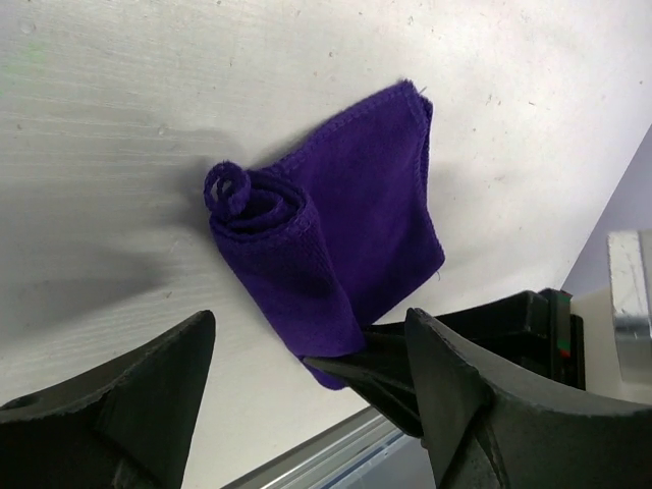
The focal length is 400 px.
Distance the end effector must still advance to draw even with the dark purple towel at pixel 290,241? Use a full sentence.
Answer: Projected onto the approach axis, the distance from the fingertips to the dark purple towel at pixel 290,241 comes to 2.1 centimetres.
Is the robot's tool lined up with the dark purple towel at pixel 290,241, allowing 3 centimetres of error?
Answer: yep
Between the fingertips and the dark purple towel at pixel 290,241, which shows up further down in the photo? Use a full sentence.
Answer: The fingertips are further down in the photo.
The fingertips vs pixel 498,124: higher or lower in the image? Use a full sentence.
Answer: In the image, the fingertips appear lower than pixel 498,124.
